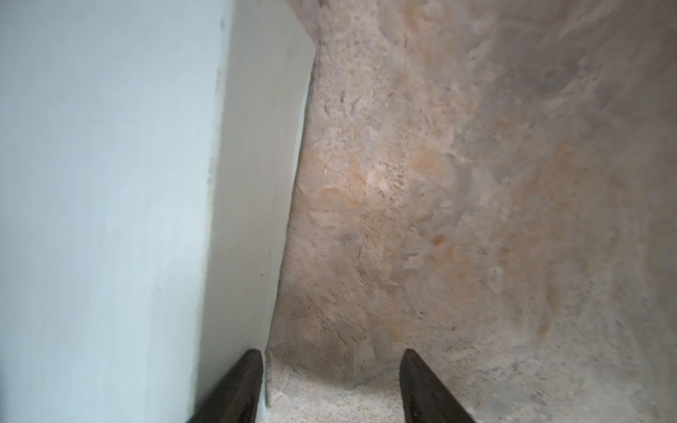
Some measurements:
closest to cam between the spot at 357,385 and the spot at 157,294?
spot at 157,294

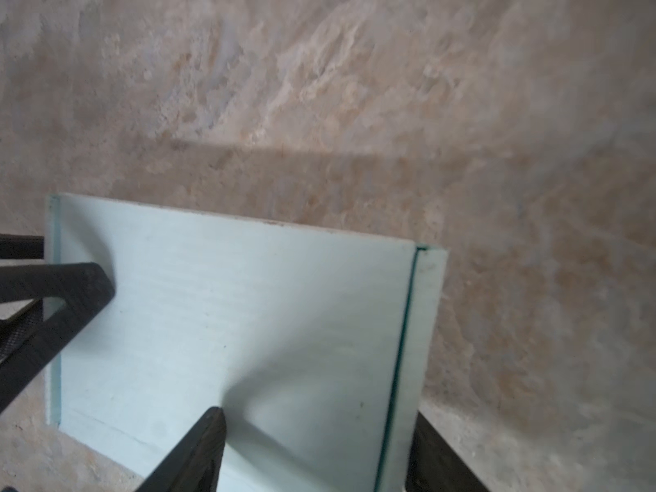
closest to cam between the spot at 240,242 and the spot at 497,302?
spot at 240,242

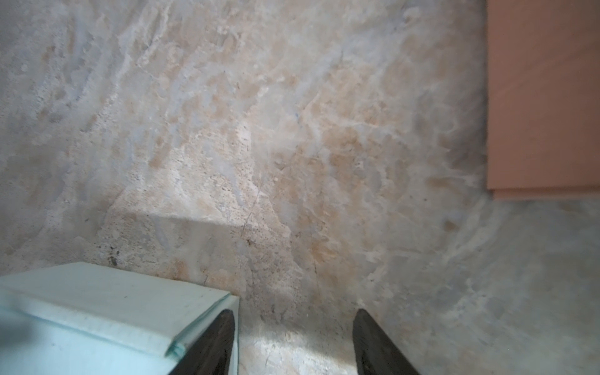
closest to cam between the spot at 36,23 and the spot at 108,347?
spot at 108,347

